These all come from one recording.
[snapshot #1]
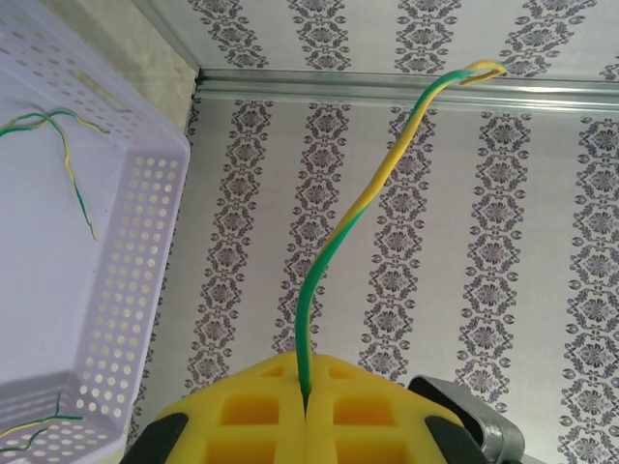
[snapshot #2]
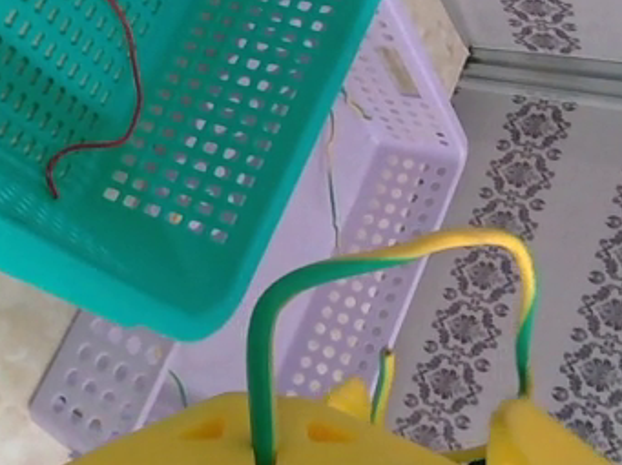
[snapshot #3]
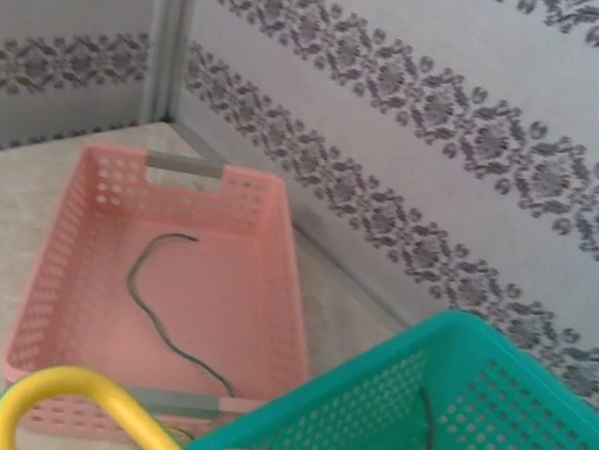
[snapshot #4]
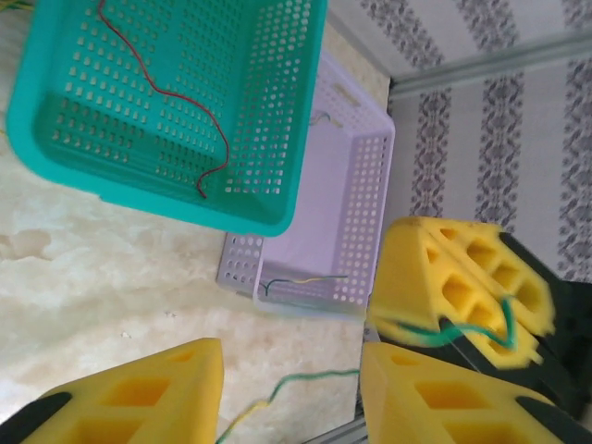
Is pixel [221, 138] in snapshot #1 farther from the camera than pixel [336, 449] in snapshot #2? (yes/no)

yes

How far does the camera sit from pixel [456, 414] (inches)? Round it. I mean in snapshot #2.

29 inches

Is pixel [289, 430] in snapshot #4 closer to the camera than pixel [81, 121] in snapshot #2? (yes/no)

no

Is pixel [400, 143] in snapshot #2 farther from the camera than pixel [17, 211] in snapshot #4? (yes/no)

yes

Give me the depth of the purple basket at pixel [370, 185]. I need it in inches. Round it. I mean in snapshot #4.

25 inches

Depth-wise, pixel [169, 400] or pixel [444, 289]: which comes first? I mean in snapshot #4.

pixel [169, 400]

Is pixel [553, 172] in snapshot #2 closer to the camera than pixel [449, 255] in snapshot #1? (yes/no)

no

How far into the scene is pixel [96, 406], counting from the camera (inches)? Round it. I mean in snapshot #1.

16 inches

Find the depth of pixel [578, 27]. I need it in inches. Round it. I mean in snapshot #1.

17 inches

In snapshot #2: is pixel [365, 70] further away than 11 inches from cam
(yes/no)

yes

